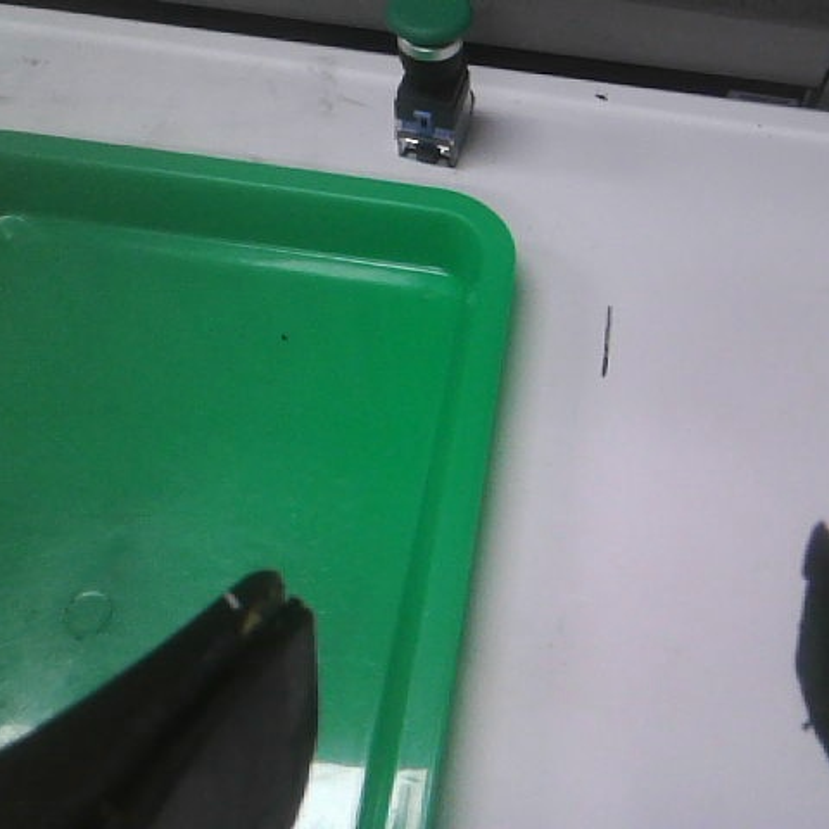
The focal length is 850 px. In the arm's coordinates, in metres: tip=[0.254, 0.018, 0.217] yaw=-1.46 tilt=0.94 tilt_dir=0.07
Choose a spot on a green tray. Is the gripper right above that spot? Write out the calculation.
Green tray: at (246, 358)
Spot straight below the gripper: (526, 818)
Offset right in the picture ≈ -0.116 m
Offset up in the picture ≈ 0.173 m
Picture right, in the arm's axes = (cos(yaw), sin(yaw)) = (cos(-1.46), sin(-1.46)) = (0.111, -0.994)
Picture up, in the arm's axes = (-sin(yaw), cos(yaw)) = (0.994, 0.111)
Move = offset right * picture right + offset up * picture up = -0.116 * (0.111, -0.994) + 0.173 * (0.994, 0.111) = (0.159, 0.135) m
Goal = tip + move = (0.254, 0.018) + (0.159, 0.135) = (0.413, 0.153) m
Distance to move = sqrt(0.159^2 + 0.135^2) = 0.209 m
Lined up (within 0.02 m)? 0.209 >= 0.02, so no
